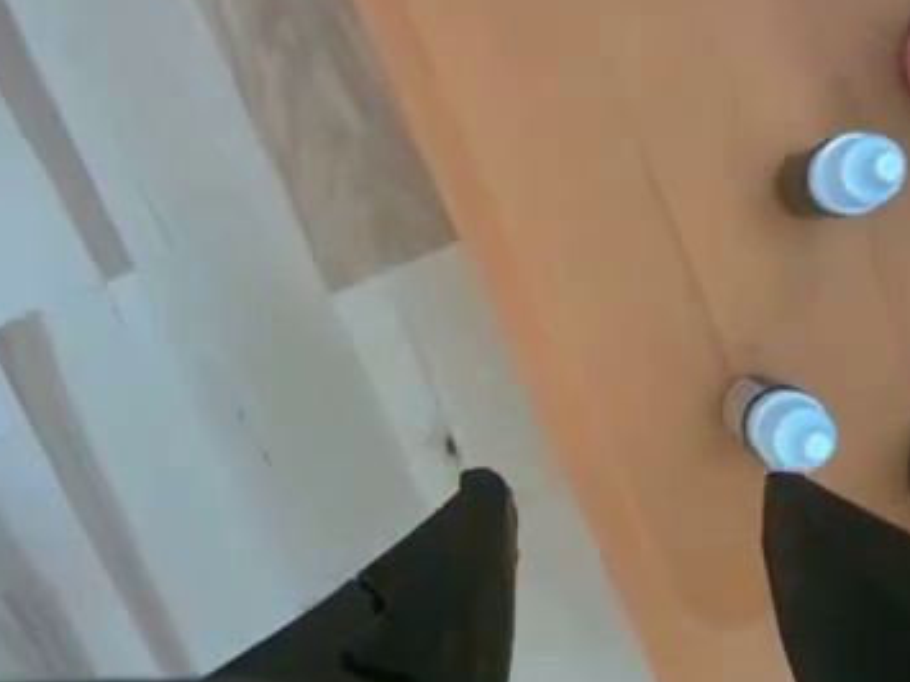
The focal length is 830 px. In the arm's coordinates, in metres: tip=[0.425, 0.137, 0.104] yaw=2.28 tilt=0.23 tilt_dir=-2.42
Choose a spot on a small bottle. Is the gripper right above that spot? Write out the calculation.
Small bottle: pixel (777, 419)
Going straight down, the gripper lands at: (604, 375)
Gap right in the picture ≈ 0.037 m
Gap up in the picture ≈ -0.005 m
Picture right, in the arm's axes = (cos(yaw), sin(yaw)) = (cos(2.28), sin(2.28)) = (-0.651, 0.759)
Picture up, in the arm's axes = (-sin(yaw), cos(yaw)) = (-0.759, -0.651)
Move = gap right * picture right + gap up * picture up = 0.037 * (-0.651, 0.759) + (-0.005) * (-0.759, -0.651) = (-0.020, 0.031) m
Target = tip + move = (0.425, 0.137) + (-0.020, 0.031) = (0.405, 0.168) m
Distance to move = sqrt((-0.020)^2 + 0.031^2) = 0.037 m
Lined up (within 0.02 m)? 0.037 >= 0.02, so no
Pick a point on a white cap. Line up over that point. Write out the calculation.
White cap: pixel (857, 162)
Going straight down, the gripper lands at: (604, 375)
Gap right in the picture ≈ 0.052 m
Gap up in the picture ≈ 0.051 m
Picture right, in the arm's axes = (cos(yaw), sin(yaw)) = (cos(2.28), sin(2.28)) = (-0.651, 0.759)
Picture up, in the arm's axes = (-sin(yaw), cos(yaw)) = (-0.759, -0.651)
Move = gap right * picture right + gap up * picture up = 0.052 * (-0.651, 0.759) + 0.051 * (-0.759, -0.651) = (-0.073, 0.006) m
Target = tip + move = (0.425, 0.137) + (-0.073, 0.006) = (0.352, 0.143) m
Distance to move = sqrt((-0.073)^2 + 0.006^2) = 0.073 m
Lined up to begin with (within 0.02 m)? 0.073 >= 0.02, so no
